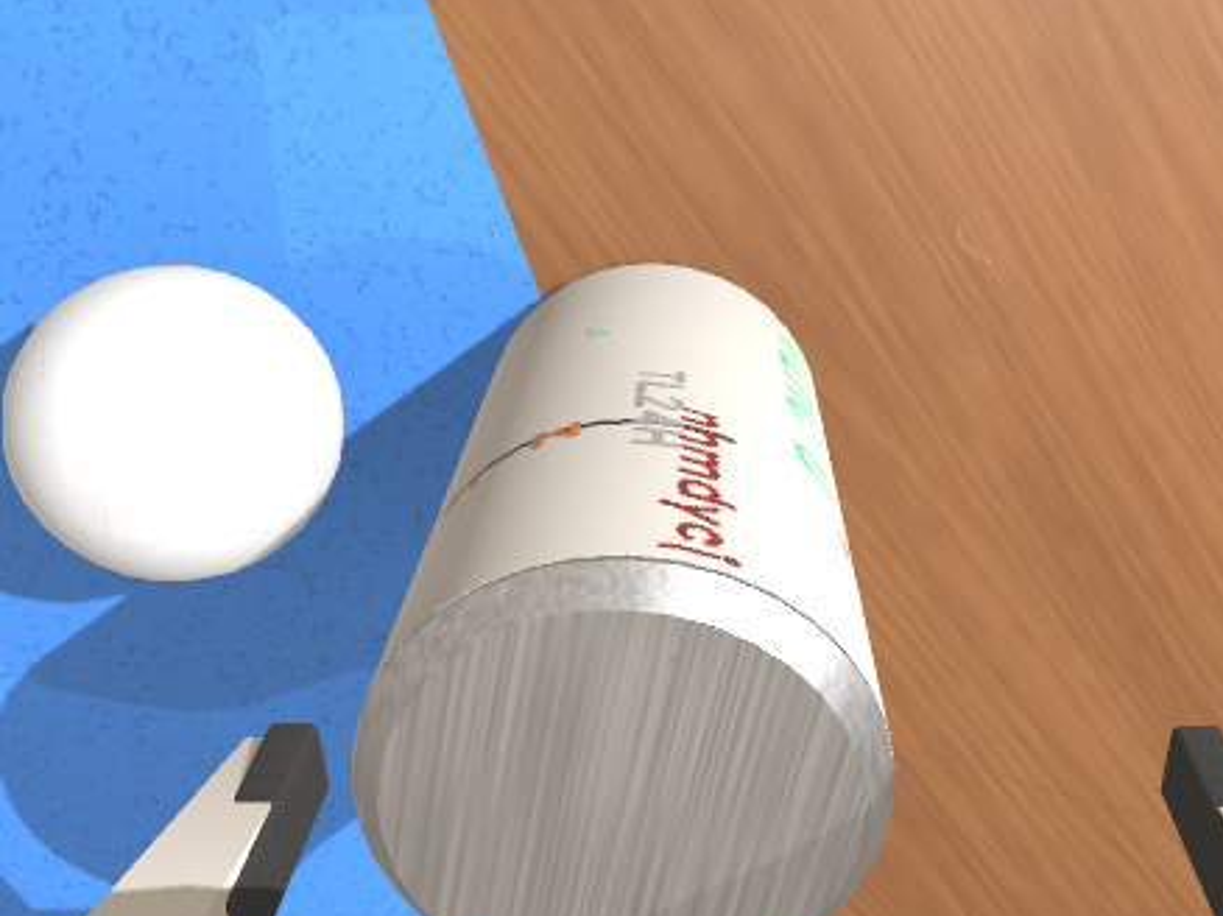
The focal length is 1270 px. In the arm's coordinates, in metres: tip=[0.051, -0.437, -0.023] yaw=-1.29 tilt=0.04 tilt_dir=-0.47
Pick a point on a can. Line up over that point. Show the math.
Can: at (632, 654)
Where the gripper would land: (738, 684)
Offset right in the picture ≈ -0.011 m
Offset up in the picture ≈ 0.004 m
Picture right, in the arm's axes = (cos(yaw), sin(yaw)) = (cos(-1.29), sin(-1.29)) = (0.277, -0.961)
Picture up, in the arm's axes = (-sin(yaw), cos(yaw)) = (0.961, 0.277)
Move = offset right * picture right + offset up * picture up = -0.011 * (0.277, -0.961) + 0.004 * (0.961, 0.277) = (0.001, 0.012) m
New position = tip + move = (0.051, -0.437) + (0.001, 0.012) = (0.052, -0.425) m
Distance to move = sqrt(0.001^2 + 0.012^2) = 0.012 m
Already lined up (within 0.02 m)? 0.012 < 0.02, so yes
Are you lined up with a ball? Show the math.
Ball: at (171, 423)
Where the gripper would land: (738, 684)
Offset right in the picture ≈ -0.088 m
Offset up in the picture ≈ 0.004 m
Picture right, in the arm's axes = (cos(yaw), sin(yaw)) = (cos(-1.29), sin(-1.29)) = (0.277, -0.961)
Picture up, in the arm's axes = (-sin(yaw), cos(yaw)) = (0.961, 0.277)
Move = offset right * picture right + offset up * picture up = -0.088 * (0.277, -0.961) + 0.004 * (0.961, 0.277) = (-0.021, 0.086) m
New position = tip + move = (0.051, -0.437) + (-0.021, 0.086) = (0.030, -0.351) m
Distance to move = sqrt((-0.021)^2 + 0.086^2) = 0.089 m
Lined up (within 0.02 m)? 0.089 >= 0.02, so no
